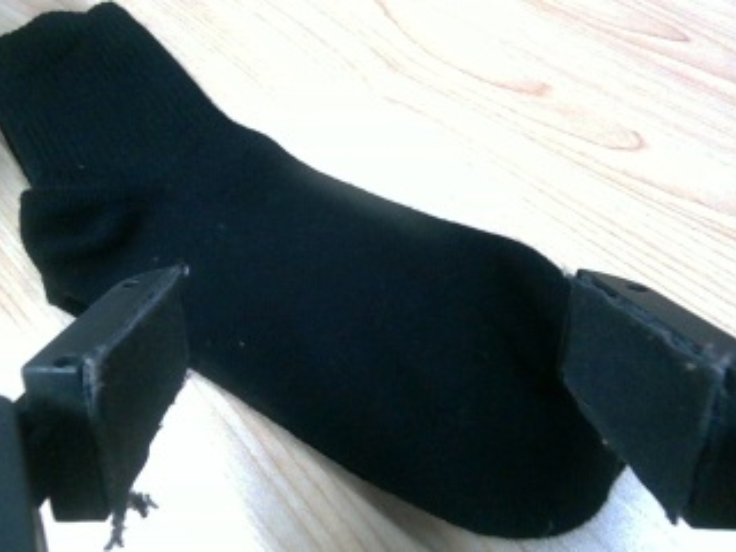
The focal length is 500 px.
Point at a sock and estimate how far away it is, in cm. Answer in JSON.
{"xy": [373, 316], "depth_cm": 14.9}
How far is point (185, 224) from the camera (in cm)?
16.8
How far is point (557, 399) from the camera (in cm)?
12.1
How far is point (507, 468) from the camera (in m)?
0.128
